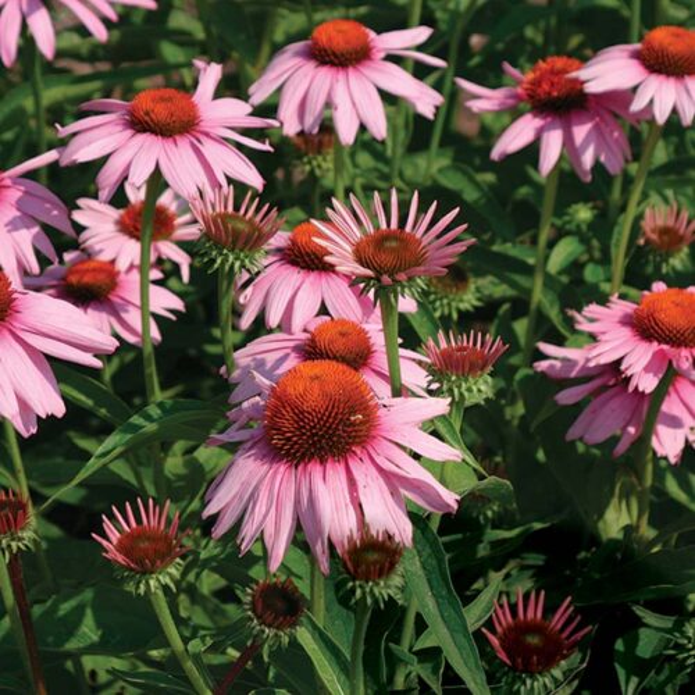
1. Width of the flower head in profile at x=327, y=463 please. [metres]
0.097 m
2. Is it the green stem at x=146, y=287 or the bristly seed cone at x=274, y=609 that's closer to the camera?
the bristly seed cone
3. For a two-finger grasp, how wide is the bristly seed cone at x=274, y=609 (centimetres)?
2.7 cm
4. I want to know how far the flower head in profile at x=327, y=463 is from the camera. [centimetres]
83.4 cm
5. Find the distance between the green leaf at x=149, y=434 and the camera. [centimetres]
93.5 cm
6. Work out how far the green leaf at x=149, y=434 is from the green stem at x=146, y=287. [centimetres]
9.4 cm
